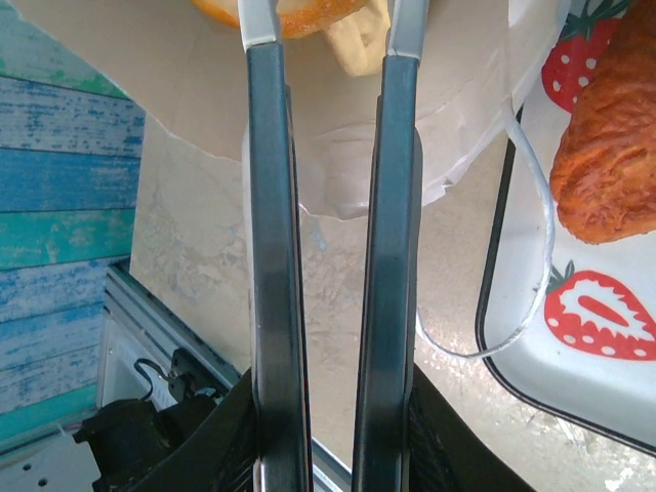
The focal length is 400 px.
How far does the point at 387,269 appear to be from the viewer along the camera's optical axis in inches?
3.08

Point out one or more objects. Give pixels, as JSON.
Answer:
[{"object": "bag", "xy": [195, 92]}]

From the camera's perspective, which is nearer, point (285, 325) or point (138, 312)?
point (285, 325)

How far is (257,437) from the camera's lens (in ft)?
0.254

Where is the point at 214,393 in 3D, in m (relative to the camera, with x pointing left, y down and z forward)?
(0.129, 0.169, 0.454)

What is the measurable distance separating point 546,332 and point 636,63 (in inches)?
5.82

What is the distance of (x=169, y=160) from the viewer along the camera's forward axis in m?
0.492

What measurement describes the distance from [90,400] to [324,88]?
74.0cm

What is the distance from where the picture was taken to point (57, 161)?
0.522 m

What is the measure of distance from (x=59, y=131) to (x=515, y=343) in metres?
0.569

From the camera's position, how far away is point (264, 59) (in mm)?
80

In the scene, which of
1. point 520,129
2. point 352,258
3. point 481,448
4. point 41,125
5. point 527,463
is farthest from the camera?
point 41,125

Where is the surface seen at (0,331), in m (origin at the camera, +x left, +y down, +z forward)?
(0.453, 0.122, 0.549)

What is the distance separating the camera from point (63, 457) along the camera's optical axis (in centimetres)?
32.6

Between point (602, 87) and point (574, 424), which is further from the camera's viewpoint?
point (574, 424)

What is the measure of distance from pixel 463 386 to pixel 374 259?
23.9cm

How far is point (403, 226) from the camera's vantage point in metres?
0.078

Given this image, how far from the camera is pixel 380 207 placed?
3.09 inches
